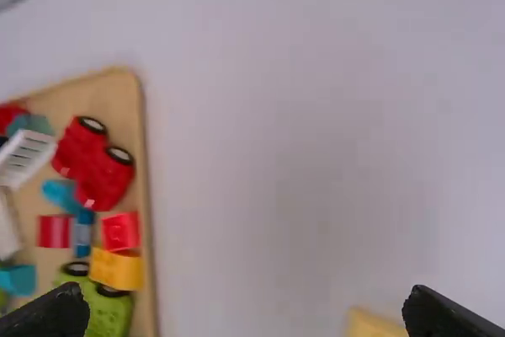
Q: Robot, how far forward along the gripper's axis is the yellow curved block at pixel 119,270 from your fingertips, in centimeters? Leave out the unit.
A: 16.2
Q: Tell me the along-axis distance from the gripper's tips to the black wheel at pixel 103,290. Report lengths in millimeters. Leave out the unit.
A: 165
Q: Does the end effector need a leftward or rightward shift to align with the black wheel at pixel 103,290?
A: left
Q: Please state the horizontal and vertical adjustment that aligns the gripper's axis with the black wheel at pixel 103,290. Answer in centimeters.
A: left 13.3; down 15.5
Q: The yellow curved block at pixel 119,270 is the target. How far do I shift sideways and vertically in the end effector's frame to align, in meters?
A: left 0.113; down 0.129
